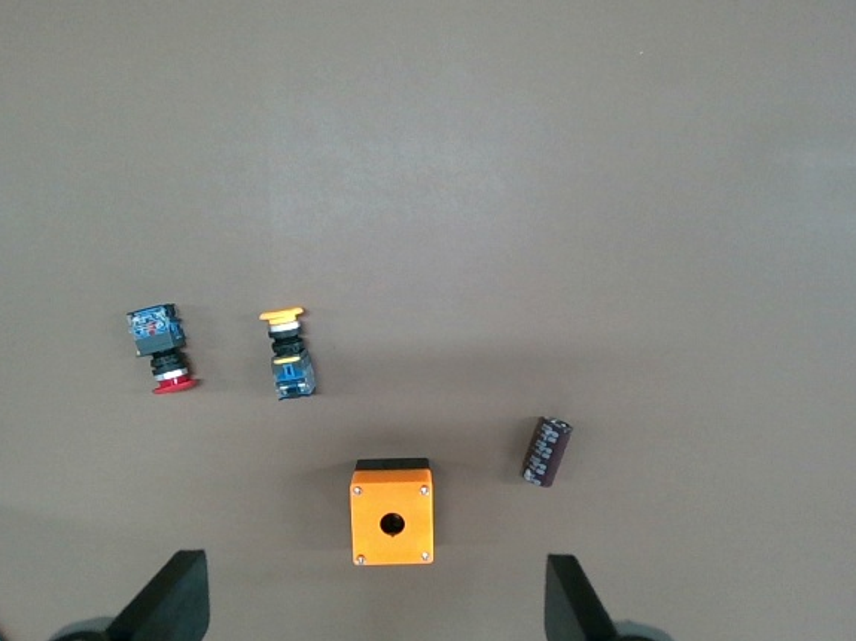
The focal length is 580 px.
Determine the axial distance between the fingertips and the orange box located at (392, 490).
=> 335 mm.
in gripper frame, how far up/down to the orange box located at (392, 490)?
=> Down: 95 mm.
